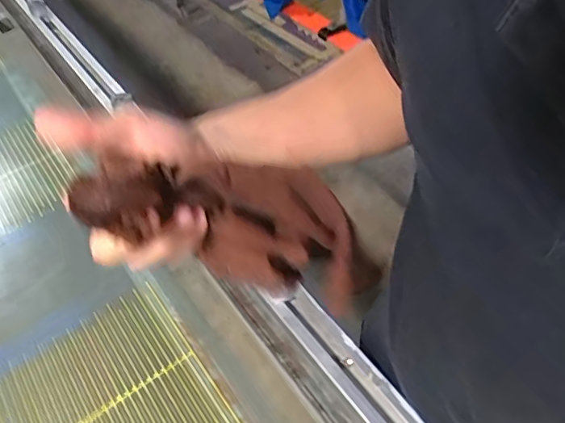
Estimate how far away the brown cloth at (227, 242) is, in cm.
37.3
